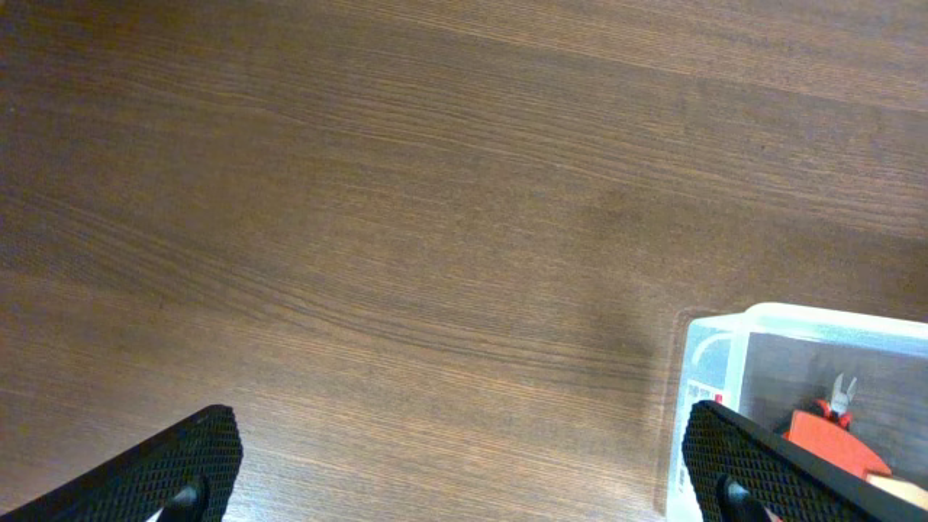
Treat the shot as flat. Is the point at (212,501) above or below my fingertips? Below.
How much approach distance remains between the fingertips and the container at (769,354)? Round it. 23 centimetres.
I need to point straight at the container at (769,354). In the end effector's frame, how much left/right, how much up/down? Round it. 24 centimetres to the right, 16 centimetres down.
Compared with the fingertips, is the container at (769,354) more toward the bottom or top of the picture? Top.
